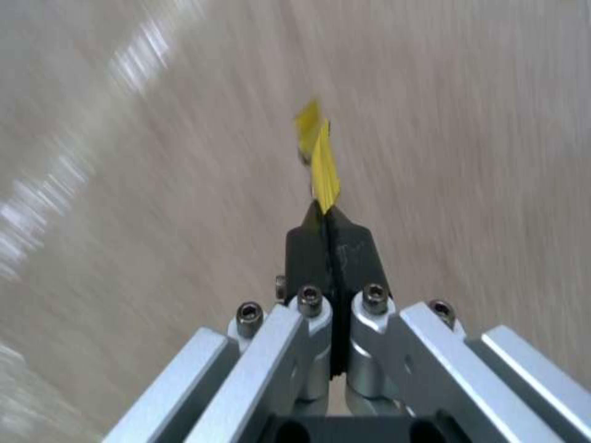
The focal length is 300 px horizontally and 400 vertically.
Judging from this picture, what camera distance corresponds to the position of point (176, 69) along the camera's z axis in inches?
12.95

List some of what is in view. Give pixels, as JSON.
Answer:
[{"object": "yellow wrapper", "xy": [321, 162]}]

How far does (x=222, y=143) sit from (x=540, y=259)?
0.29 meters

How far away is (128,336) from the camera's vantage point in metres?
0.24

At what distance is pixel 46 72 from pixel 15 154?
83mm

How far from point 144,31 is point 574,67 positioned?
46.9 centimetres

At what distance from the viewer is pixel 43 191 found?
28.4 cm

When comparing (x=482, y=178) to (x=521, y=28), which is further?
(x=521, y=28)

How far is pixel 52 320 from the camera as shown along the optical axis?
24.4 cm

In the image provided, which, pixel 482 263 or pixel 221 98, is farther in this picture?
pixel 221 98

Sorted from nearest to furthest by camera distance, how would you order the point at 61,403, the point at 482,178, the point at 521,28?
1. the point at 61,403
2. the point at 482,178
3. the point at 521,28

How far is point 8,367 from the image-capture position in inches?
9.20

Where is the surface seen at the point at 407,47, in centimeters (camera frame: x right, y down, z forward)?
(12.1, -14.4, 32.7)

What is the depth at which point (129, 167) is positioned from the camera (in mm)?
290

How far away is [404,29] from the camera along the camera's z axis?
335mm

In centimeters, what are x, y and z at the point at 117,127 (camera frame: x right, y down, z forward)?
(-18.5, -7.4, 30.6)

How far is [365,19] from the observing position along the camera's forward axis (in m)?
0.34

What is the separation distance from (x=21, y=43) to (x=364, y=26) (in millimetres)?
399
